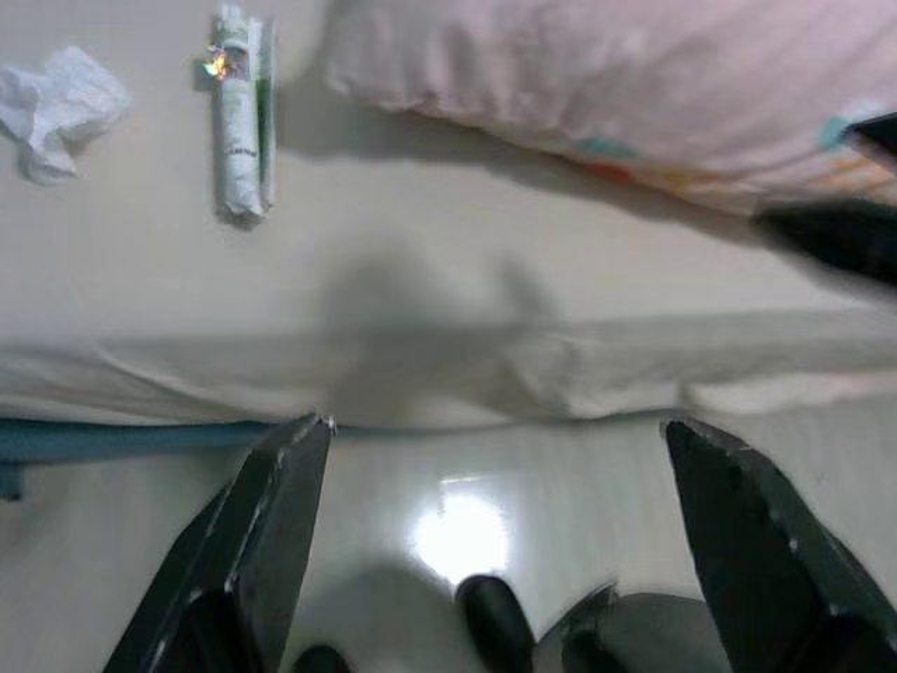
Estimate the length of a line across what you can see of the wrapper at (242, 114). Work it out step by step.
Real size ≈ 3.6 cm
Edge pixels: (212, 114), (275, 114)
Apparent size = 275 - 212 = 63 px
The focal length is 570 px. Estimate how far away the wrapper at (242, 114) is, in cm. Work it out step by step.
Depth = focal length * real size / apparent size = 570 * 3.6 / 63 = 32.6 cm
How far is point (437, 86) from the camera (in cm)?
28.7
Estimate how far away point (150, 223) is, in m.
0.312
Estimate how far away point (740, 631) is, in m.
0.081
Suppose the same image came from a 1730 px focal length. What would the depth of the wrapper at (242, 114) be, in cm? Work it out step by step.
Depth = focal length * real size / apparent size = 1730 * 3.6 / 63 = 98.9 cm
